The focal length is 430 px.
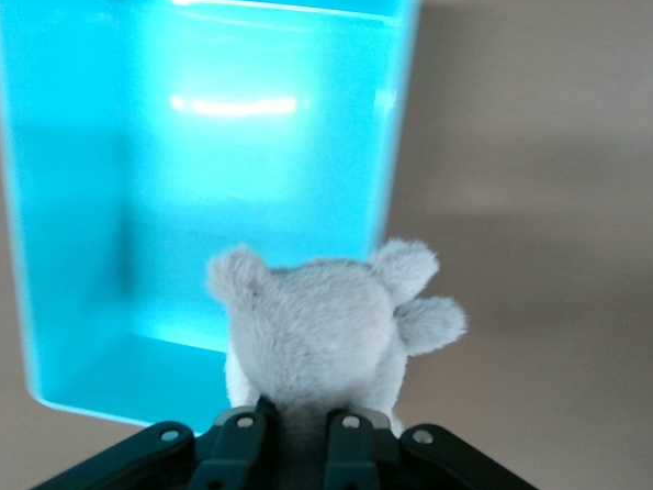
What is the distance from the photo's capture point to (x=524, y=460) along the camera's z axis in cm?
39.3

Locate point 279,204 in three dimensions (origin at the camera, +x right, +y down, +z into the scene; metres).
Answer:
(-0.039, -0.033, 0.356)

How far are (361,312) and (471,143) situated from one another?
229 millimetres

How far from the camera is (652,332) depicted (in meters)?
0.34

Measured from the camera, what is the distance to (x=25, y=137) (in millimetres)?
282

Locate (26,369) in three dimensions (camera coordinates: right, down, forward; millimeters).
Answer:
(-314, 131, 449)

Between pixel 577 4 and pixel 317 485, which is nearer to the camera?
pixel 317 485

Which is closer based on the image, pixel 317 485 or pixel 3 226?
pixel 317 485

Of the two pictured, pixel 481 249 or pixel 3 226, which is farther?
pixel 3 226

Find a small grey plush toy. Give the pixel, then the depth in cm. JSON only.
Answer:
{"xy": [322, 335], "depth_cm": 13.1}

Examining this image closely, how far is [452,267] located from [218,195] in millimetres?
205

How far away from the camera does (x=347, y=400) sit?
5.30 inches

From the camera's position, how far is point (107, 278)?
37.9cm

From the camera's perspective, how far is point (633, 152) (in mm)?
305

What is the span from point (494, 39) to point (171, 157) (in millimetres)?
266

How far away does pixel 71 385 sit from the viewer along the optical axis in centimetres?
34.6

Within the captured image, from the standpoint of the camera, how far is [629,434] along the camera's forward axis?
0.37 m

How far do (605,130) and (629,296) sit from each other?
135 millimetres
